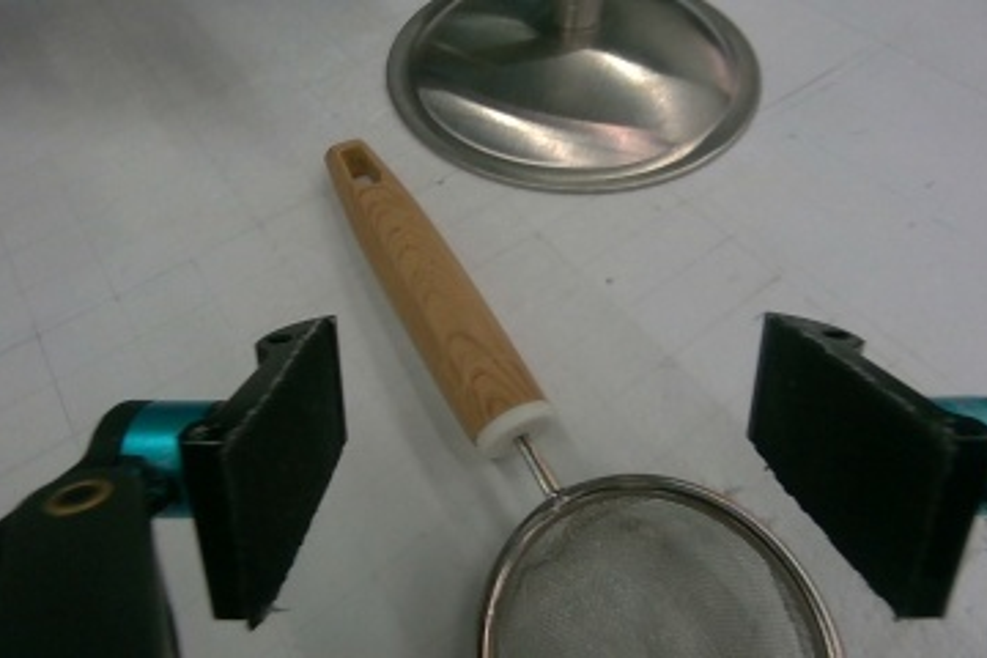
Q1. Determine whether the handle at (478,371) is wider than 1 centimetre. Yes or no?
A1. Yes

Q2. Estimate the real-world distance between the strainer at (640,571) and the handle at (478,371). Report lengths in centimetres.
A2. 5.8

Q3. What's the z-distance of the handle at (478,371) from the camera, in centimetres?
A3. 14.1

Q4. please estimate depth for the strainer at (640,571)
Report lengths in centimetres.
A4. 13.2

